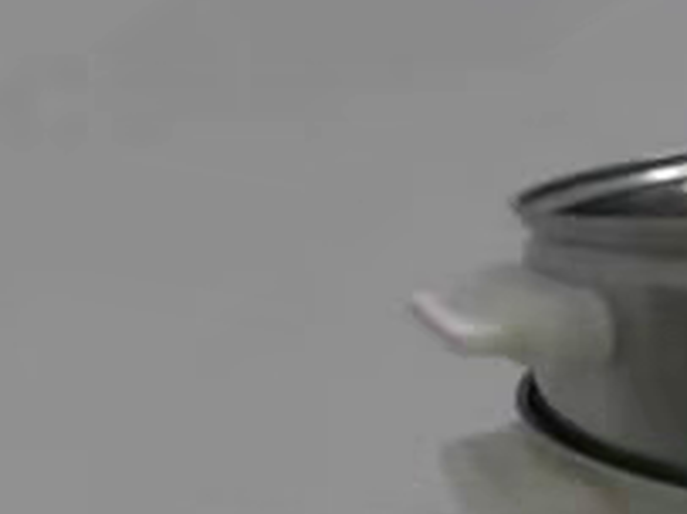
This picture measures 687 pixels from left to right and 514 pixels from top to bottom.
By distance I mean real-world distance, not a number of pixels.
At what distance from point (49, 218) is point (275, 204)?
0.136 m

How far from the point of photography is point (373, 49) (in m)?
0.673

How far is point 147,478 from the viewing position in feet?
2.238

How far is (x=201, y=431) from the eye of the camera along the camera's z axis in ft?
2.243

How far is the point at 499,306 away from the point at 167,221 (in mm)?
343

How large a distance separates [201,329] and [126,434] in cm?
8.1

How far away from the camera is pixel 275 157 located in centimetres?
67.2

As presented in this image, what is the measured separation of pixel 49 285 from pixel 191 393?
11.0 cm

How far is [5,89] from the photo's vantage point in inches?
25.49

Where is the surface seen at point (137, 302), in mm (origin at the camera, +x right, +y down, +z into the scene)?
(-126, 27, 670)

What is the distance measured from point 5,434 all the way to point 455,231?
0.985 feet

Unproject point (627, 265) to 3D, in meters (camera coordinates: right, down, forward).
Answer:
(0.077, 0.003, 0.335)

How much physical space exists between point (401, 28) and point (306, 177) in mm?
99

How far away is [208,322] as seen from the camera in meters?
0.678

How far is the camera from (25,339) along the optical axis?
26.12 inches

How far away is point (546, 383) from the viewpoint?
393 mm

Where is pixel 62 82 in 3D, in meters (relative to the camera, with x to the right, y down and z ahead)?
(-0.166, -0.104, 0.652)

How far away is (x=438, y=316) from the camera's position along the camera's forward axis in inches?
14.52
